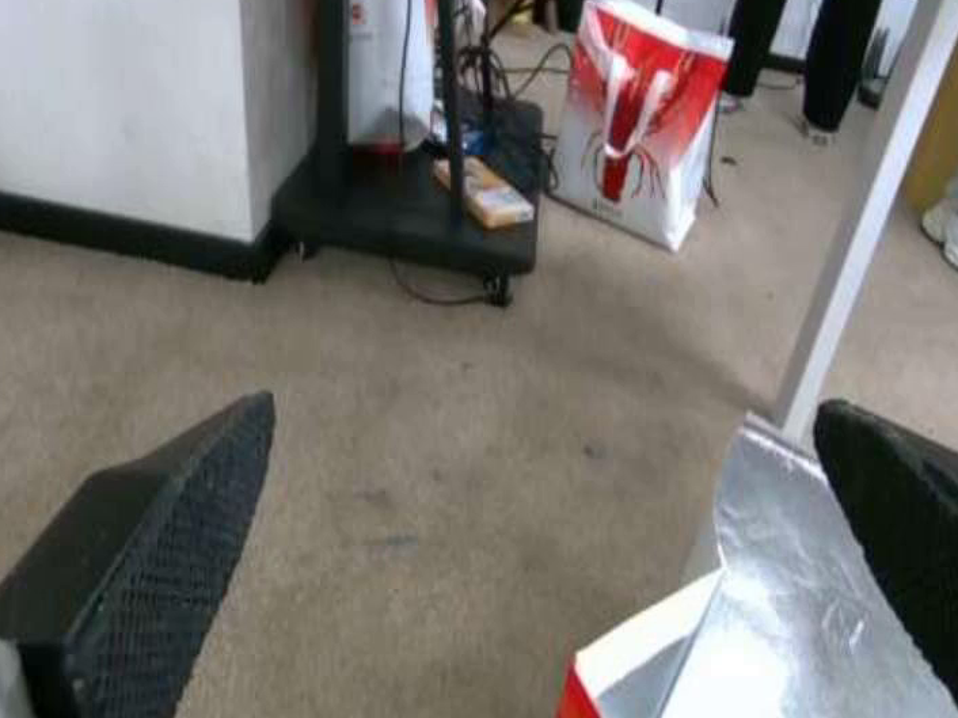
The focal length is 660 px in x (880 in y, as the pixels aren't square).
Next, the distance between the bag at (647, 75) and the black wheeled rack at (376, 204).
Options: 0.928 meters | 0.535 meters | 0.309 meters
0.535 meters
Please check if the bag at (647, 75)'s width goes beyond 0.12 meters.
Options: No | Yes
Yes
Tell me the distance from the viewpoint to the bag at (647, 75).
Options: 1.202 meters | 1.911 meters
1.202 meters
